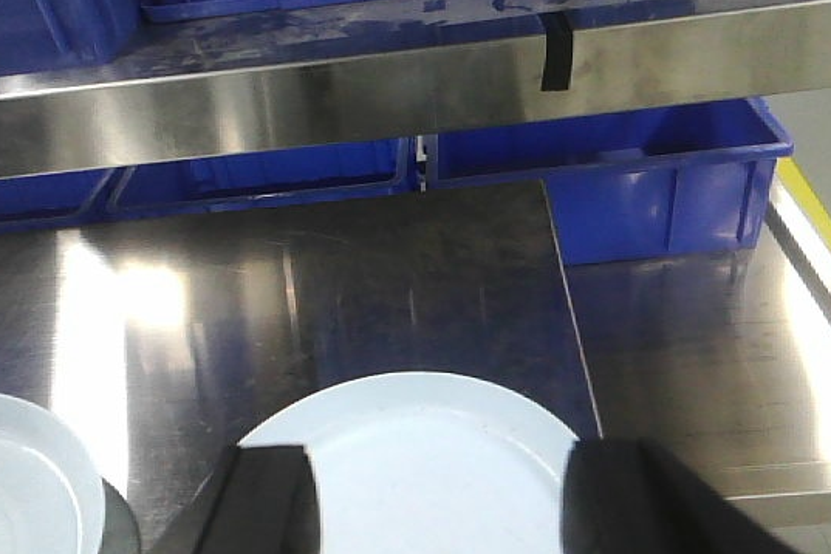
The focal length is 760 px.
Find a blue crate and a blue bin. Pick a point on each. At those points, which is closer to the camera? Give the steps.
Blue crate: at (650, 181), depth ~ 101.7 cm
Blue bin: at (358, 169), depth ~ 121.7 cm
Compare the depths: 101.7 < 121.7
Closer: blue crate
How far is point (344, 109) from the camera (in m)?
0.509
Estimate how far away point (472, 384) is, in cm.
36.9
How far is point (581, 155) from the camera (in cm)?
120.9
